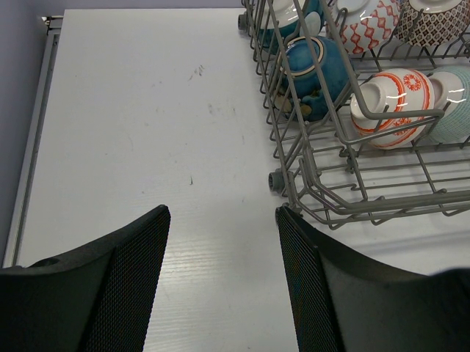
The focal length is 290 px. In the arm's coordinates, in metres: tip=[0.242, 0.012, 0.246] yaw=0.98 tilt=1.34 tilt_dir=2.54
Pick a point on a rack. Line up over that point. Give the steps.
Rack: pixel (332, 177)
Spot straight below the gripper: (214, 276)
Gap right in the image ≈ 0.170 m
Gap up in the image ≈ 0.144 m
Image right, in the arm's axes = (cos(yaw), sin(yaw)) = (cos(0.98), sin(0.98)) = (0.557, 0.830)
Image up, in the arm's axes = (-sin(yaw), cos(yaw)) = (-0.830, 0.557)
Move = gap right · image right + gap up · image up = 0.170 · (0.557, 0.830) + 0.144 · (-0.830, 0.557) = (-0.025, 0.221) m
New position = tip + move = (0.242, 0.012) + (-0.025, 0.221) = (0.217, 0.233) m
Distance to move = √((-0.025)² + 0.221²) = 0.222 m
Lined up before the move (within 0.02 m)? 0.222 ≥ 0.02, so no
